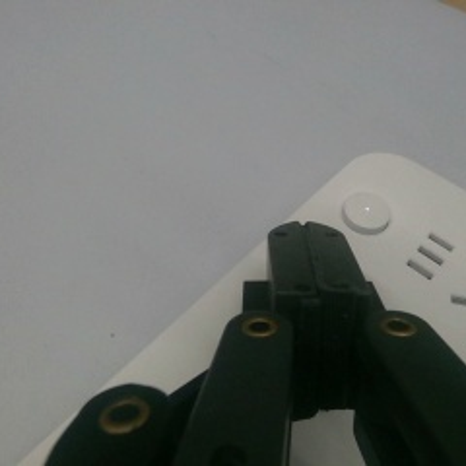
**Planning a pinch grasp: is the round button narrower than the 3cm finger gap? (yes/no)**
Yes

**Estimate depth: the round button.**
13cm

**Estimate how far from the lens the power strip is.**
12cm

